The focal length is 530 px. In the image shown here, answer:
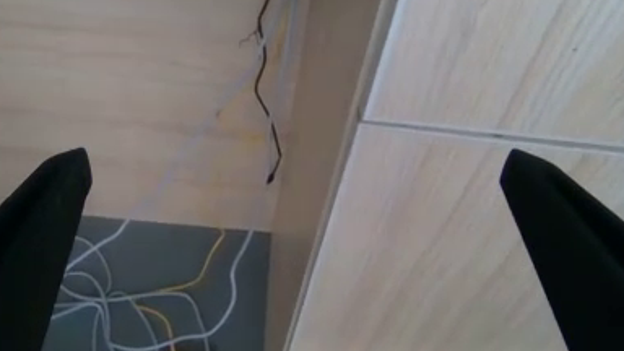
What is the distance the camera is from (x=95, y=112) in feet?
3.19

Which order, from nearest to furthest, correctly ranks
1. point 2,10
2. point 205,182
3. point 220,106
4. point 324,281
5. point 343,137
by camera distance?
point 343,137
point 324,281
point 2,10
point 220,106
point 205,182

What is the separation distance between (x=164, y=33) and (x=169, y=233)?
0.52 metres

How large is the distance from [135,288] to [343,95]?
856mm

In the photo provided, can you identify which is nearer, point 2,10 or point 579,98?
point 579,98

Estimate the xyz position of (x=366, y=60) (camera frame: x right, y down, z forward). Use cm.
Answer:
(3.6, -7.6, 36.6)

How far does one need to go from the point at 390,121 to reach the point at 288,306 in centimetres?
35.3

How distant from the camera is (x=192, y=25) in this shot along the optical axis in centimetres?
84.3

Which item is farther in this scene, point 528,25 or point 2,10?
point 2,10

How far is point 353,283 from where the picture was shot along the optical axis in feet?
1.74

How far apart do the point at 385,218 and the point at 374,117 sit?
10.5 cm

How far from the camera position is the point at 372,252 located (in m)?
0.49

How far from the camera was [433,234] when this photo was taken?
1.537ft

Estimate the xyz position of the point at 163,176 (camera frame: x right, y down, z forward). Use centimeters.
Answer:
(-31.1, 0.4, 110.4)

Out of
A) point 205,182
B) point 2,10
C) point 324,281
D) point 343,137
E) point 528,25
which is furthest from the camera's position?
point 205,182

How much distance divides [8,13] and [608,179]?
0.84m

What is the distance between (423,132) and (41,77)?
77.3 centimetres

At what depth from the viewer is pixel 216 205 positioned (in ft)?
3.88

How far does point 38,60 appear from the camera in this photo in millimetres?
883

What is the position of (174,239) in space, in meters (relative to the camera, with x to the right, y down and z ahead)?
(-0.312, 0.149, 1.200)

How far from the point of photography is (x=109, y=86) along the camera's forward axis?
3.047 ft

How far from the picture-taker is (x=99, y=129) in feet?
3.29
